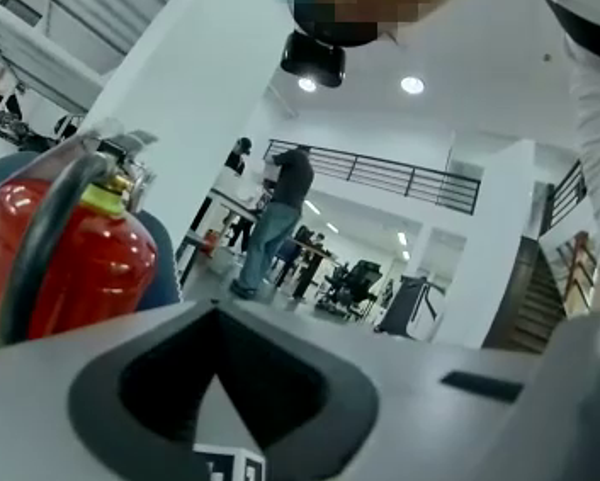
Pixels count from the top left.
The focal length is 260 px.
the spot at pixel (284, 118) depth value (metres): 6.85
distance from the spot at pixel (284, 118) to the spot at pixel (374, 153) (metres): 2.82
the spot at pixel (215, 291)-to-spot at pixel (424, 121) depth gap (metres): 3.38
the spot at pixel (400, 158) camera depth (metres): 5.47
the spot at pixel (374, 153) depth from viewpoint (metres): 5.73
